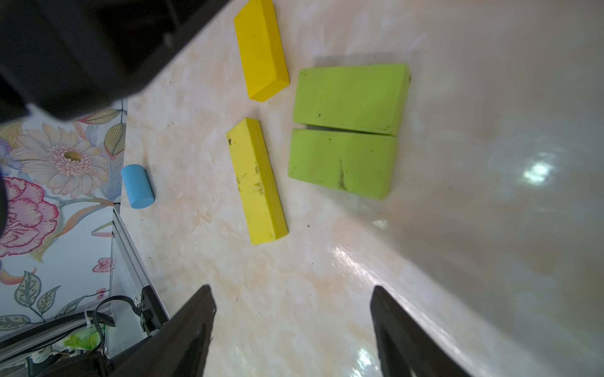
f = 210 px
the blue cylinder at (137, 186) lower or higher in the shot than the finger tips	Higher
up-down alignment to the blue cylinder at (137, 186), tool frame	5 cm down
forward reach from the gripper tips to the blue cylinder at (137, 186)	20 cm
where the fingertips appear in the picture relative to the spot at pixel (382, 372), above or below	Above
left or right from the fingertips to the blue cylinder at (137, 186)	Left
